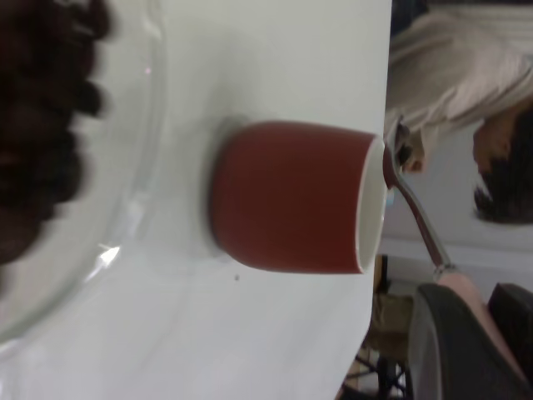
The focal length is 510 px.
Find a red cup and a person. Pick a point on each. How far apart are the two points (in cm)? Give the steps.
Red cup: at (287, 197), depth ≈ 27.1 cm
Person: at (466, 74), depth ≈ 90.0 cm
Difference across the image ≈ 40.1 cm
Depth difference = 90.0 - 27.1 = 62.9 cm
Total distance = sqrt(difference across the image^2 + depth difference^2) = sqrt(40.1^2 + 62.9^2) = 74.6 cm
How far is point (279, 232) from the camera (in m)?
0.275
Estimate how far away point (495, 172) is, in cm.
103.7
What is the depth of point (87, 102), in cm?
10.7
